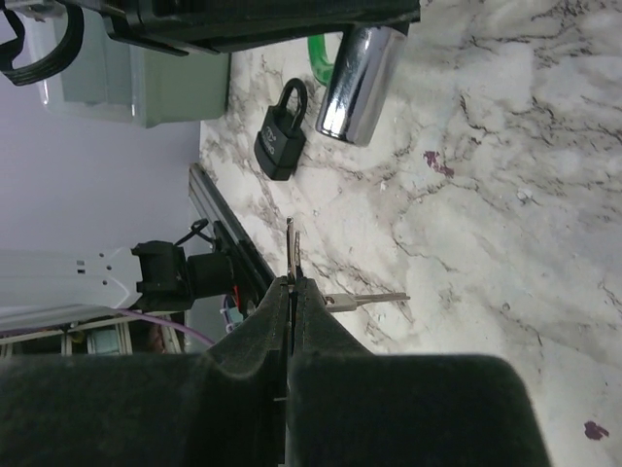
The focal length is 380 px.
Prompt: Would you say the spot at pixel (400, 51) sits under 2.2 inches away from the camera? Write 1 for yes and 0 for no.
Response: 0

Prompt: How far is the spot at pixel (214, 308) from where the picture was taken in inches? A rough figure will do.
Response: roughly 28 inches

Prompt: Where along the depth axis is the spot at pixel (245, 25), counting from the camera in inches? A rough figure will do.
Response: roughly 5 inches

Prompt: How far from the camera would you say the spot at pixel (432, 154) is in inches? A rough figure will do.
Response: roughly 9 inches

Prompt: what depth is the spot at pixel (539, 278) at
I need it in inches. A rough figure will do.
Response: roughly 7 inches

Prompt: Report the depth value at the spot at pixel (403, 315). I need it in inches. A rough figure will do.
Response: roughly 10 inches

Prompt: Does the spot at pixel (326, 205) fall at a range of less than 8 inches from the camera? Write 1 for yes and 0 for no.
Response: 0

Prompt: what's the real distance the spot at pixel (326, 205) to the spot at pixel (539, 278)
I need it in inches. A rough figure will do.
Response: roughly 7 inches

